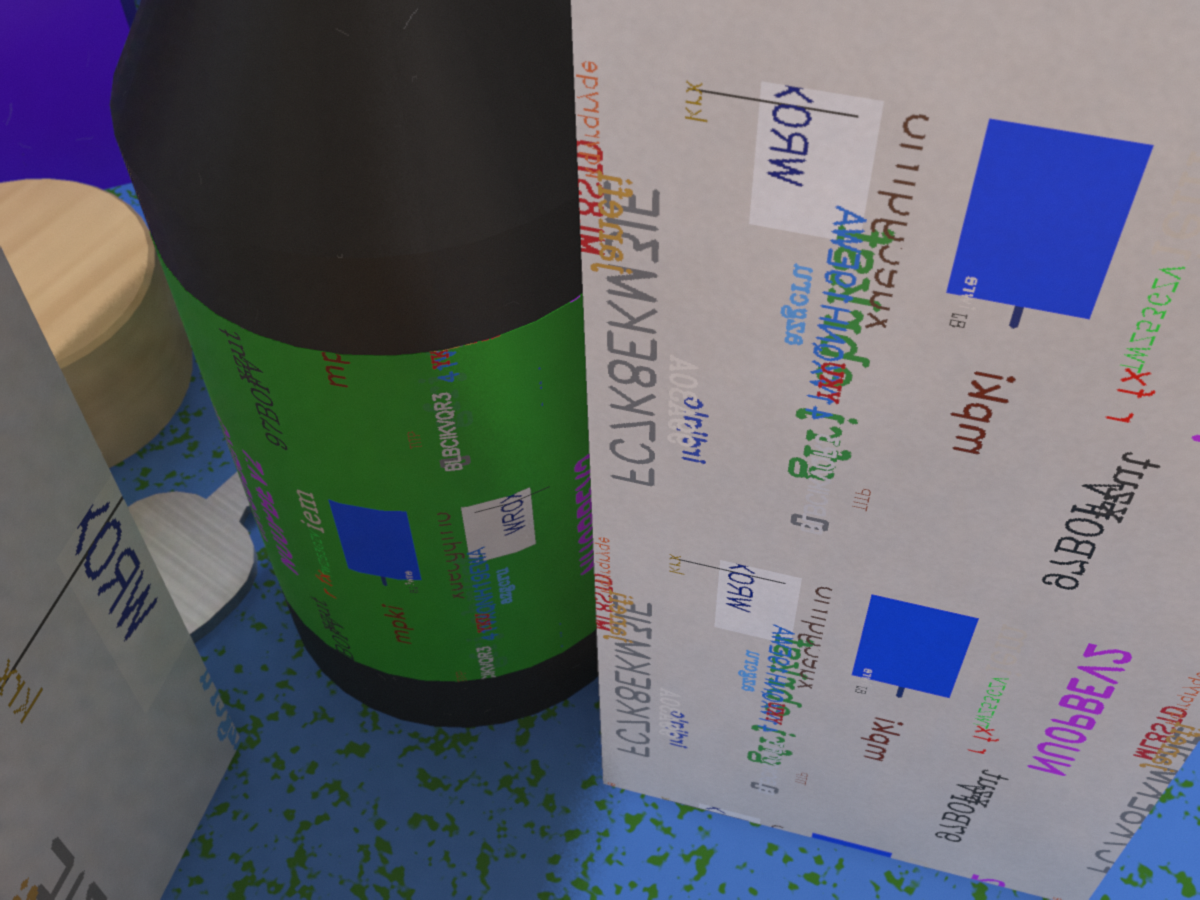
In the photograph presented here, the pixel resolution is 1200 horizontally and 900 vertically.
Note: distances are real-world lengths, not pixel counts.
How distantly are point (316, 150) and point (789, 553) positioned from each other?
63 mm

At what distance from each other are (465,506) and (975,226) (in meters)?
0.081

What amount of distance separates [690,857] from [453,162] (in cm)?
11.3

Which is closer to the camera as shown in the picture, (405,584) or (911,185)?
(911,185)

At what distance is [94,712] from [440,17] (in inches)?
3.70

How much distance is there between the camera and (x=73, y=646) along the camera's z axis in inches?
6.47

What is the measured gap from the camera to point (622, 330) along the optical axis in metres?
0.132

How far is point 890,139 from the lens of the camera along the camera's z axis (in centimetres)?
10.7

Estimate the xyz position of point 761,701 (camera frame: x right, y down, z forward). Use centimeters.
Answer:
(2.0, 3.1, 17.9)

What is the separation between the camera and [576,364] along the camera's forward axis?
163mm

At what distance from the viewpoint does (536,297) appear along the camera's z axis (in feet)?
0.494

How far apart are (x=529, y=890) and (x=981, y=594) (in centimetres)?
8.8

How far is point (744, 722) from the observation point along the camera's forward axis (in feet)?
0.606

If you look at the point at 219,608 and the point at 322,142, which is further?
the point at 219,608

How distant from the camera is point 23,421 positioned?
0.476ft

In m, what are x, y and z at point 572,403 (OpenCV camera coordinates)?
(-0.003, -0.005, 0.168)

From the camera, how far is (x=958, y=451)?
5.19 inches

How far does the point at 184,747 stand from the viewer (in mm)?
199

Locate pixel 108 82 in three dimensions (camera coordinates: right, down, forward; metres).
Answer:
(-0.095, -0.071, 0.276)

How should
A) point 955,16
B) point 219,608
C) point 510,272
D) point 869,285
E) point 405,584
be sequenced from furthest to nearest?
point 219,608 > point 405,584 > point 510,272 > point 869,285 > point 955,16

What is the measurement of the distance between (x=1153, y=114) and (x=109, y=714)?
5.40 inches

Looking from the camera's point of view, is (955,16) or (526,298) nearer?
(955,16)

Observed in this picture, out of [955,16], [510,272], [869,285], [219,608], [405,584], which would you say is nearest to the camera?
[955,16]
